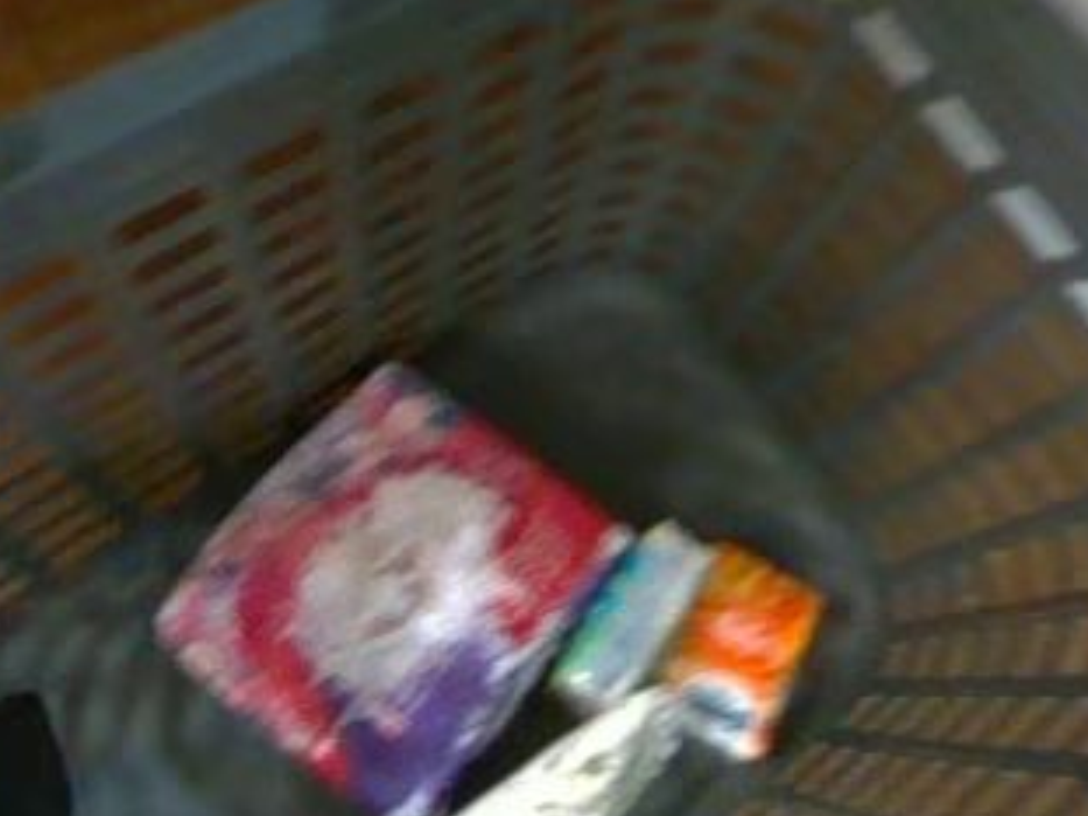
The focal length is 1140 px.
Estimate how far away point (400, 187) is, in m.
0.36
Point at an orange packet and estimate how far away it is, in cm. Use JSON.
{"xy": [746, 632], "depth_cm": 46.7}
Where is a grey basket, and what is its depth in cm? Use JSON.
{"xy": [690, 68], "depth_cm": 39.5}
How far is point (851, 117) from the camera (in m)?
0.38
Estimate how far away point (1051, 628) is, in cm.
39.7
